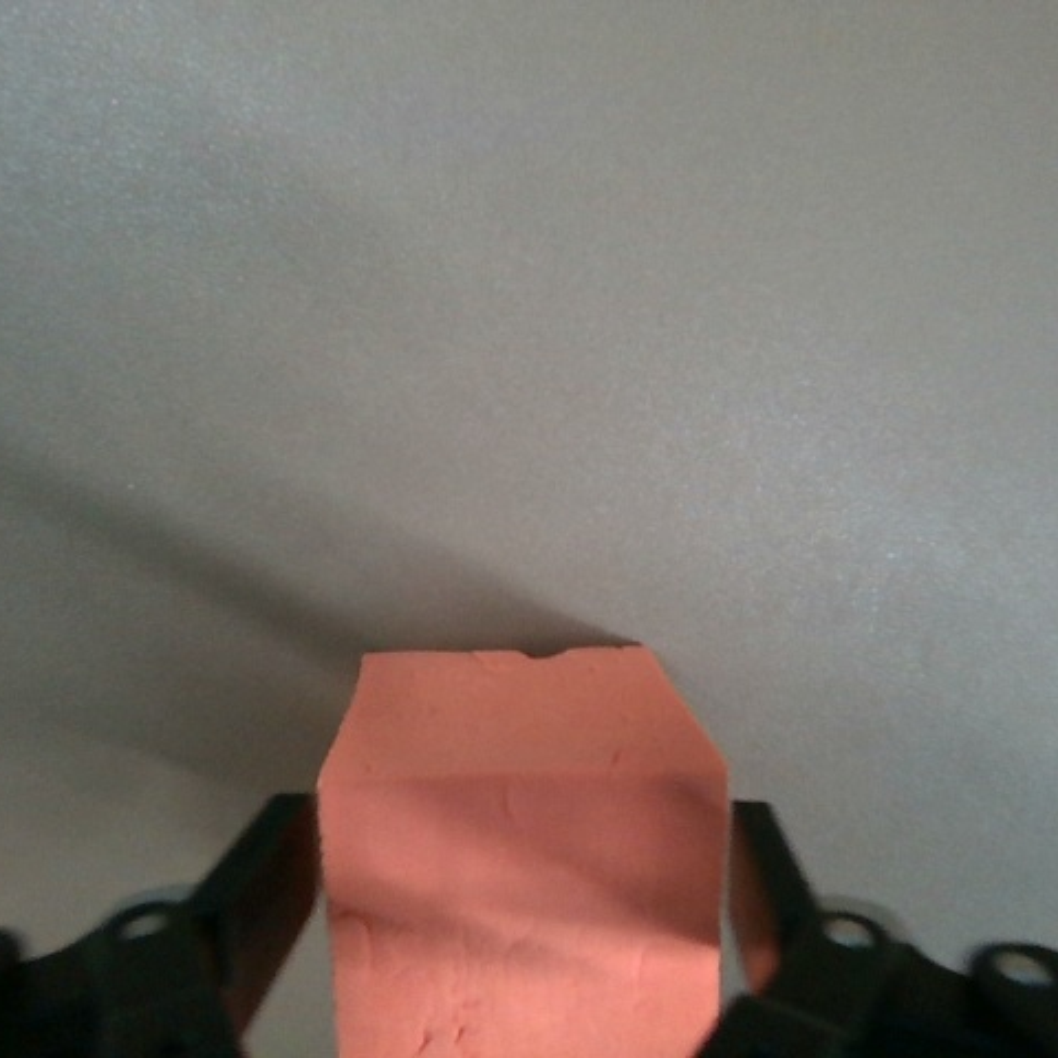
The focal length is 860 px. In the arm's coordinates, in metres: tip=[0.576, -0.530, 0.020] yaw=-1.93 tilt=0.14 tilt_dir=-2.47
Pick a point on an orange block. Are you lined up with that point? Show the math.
Orange block: at (521, 847)
Spot straight below the gripper: (521, 861)
Offset right in the image: about -0.001 m
Offset up in the image: about 0.023 m
Image right, in the arm's axes = (cos(yaw), sin(yaw)) = (cos(-1.93), sin(-1.93)) = (-0.352, -0.936)
Image up, in the arm's axes = (-sin(yaw), cos(yaw)) = (0.936, -0.352)
Move = offset right * image right + offset up * image up = -0.001 * (-0.352, -0.936) + 0.023 * (0.936, -0.352) = (0.022, -0.007) m
Goal = tip + move = (0.576, -0.530) + (0.022, -0.007) = (0.598, -0.537) m
Length of the move = sqrt(0.022^2 + (-0.007)^2) = 0.023 m
Lined up (within 0.02 m)? 0.023 >= 0.02, so no
